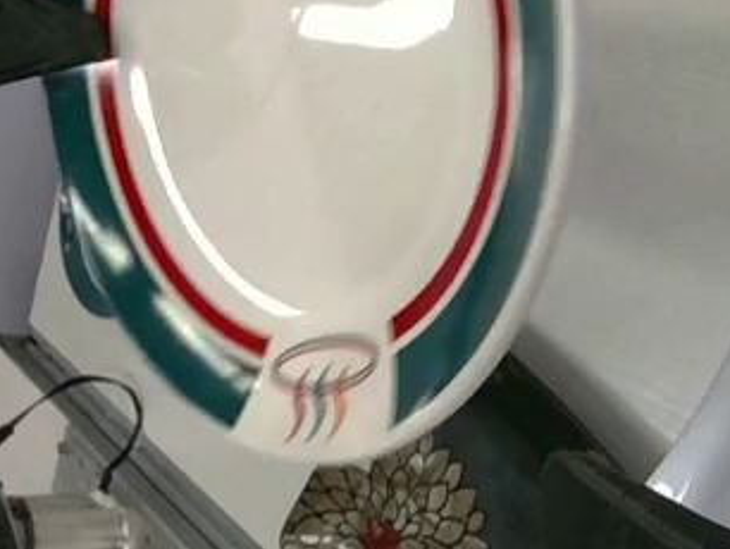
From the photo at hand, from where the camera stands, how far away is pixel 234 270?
0.26 metres

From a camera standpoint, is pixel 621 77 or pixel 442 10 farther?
pixel 621 77

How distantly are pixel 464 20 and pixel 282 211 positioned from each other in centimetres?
7.5

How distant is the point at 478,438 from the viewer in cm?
46.1

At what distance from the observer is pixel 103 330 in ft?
2.51

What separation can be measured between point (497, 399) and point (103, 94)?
0.24 m

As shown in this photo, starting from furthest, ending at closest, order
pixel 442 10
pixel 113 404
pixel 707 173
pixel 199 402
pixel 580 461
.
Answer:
pixel 113 404, pixel 707 173, pixel 199 402, pixel 442 10, pixel 580 461

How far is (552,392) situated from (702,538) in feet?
1.06

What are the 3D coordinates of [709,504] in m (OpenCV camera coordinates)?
(0.089, 0.060, 0.250)

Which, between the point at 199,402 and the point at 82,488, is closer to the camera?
the point at 199,402

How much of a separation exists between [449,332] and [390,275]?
1.11 inches

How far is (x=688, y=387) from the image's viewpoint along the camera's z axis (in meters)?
0.40

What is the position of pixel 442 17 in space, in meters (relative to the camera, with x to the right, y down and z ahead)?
(0.016, -0.053, 0.200)

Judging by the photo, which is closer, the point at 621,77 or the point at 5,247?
the point at 621,77

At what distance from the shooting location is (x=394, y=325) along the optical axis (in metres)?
0.22

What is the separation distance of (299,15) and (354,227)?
0.05 meters

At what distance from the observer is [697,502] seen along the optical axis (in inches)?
9.76

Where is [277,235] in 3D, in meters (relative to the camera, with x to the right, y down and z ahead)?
(-0.023, -0.010, 0.250)

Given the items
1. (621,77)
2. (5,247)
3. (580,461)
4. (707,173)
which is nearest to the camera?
(580,461)

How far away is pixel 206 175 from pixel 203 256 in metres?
0.02

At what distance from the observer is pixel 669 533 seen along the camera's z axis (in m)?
0.11

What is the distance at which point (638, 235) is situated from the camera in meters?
0.42

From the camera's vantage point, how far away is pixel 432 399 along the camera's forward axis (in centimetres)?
20.4
